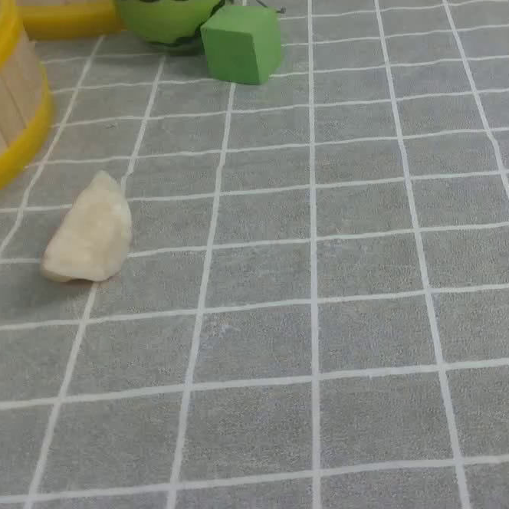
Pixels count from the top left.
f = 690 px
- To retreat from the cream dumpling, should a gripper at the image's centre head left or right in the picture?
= right
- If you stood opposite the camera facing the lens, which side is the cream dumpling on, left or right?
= right
